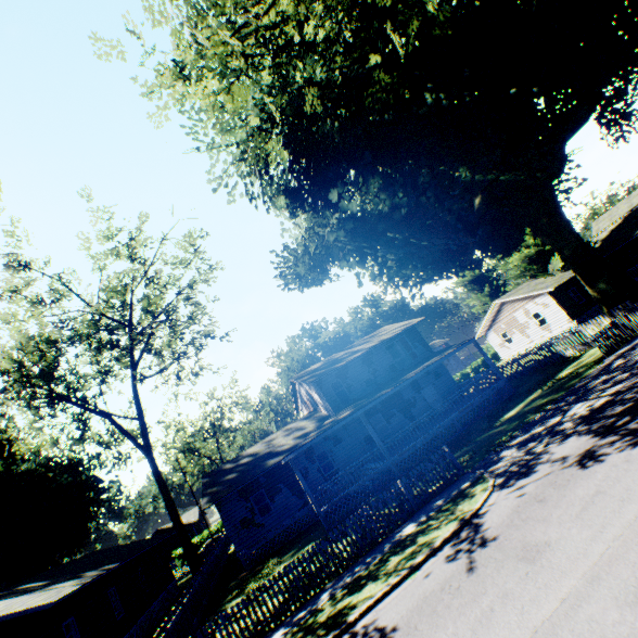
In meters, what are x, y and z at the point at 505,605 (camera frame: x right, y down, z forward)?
(3.31, 5.12, 6.08)

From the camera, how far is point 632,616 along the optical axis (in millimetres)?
4594

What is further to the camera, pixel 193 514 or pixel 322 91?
pixel 193 514

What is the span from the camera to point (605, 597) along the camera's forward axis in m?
5.09

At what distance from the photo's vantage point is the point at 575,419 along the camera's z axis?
12338mm

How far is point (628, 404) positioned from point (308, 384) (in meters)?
20.8

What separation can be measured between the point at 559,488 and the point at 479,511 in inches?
94.6

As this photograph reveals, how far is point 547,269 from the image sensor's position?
37517mm

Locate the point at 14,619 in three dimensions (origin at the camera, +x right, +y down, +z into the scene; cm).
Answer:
(-1168, 1152, 1284)

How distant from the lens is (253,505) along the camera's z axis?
2241cm

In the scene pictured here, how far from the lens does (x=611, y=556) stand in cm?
575

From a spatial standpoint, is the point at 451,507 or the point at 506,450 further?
the point at 506,450

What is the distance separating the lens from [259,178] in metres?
21.0

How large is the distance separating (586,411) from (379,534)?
8639 mm

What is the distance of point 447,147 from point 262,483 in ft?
76.9

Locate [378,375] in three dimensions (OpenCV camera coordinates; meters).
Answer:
(4.71, 4.59, 27.67)

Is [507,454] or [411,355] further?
[411,355]

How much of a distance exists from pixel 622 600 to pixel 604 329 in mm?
17337

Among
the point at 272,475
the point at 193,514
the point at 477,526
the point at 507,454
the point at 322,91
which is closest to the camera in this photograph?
the point at 477,526

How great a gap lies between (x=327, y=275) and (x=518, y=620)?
21.3 metres

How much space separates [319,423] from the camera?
85.8 ft

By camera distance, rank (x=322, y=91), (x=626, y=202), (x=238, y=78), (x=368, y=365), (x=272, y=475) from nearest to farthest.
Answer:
(x=238, y=78), (x=322, y=91), (x=272, y=475), (x=368, y=365), (x=626, y=202)

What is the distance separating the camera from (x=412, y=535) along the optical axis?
1104 cm
